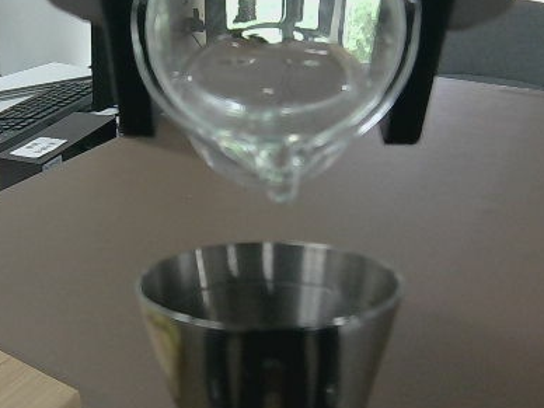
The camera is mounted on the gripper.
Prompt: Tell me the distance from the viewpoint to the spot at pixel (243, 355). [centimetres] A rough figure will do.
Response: 11 cm

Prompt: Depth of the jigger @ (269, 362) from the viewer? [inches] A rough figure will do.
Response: 4 in

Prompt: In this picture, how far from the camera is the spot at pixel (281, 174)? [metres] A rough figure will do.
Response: 0.15 m

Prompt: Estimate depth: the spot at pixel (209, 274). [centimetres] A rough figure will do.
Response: 14 cm

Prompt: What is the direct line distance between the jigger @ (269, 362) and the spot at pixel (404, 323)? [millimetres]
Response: 448 mm

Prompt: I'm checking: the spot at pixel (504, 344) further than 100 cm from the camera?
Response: no

